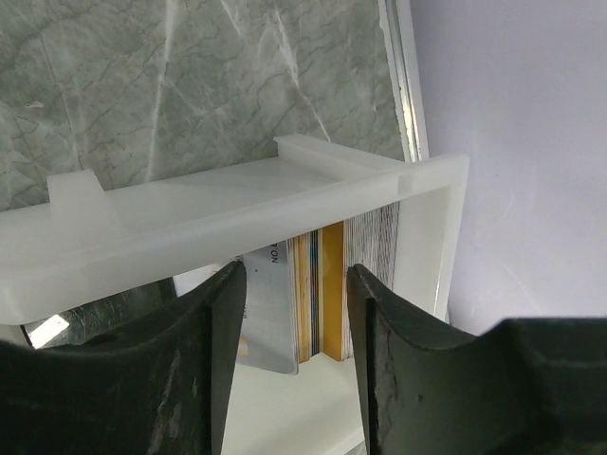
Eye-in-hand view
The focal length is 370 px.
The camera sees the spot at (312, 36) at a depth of 17 centimeters.
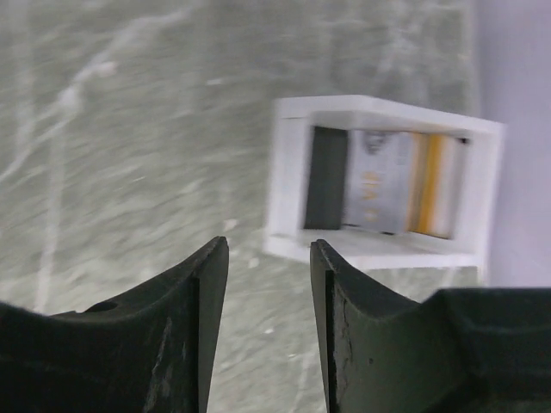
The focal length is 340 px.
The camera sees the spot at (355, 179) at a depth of 31 centimeters.
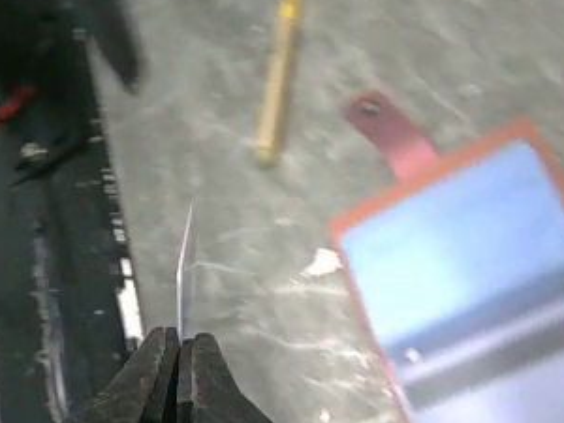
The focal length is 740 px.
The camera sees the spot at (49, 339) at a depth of 43 centimeters.
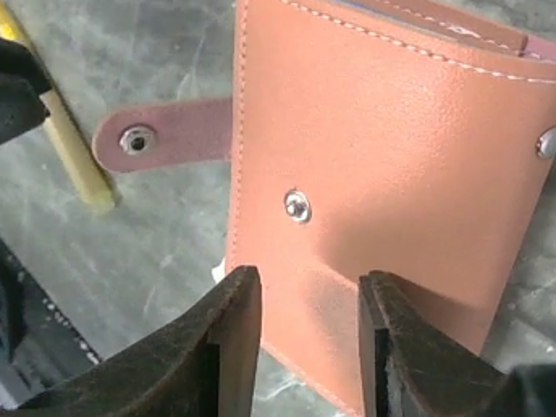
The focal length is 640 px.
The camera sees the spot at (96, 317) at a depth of 32 centimeters.
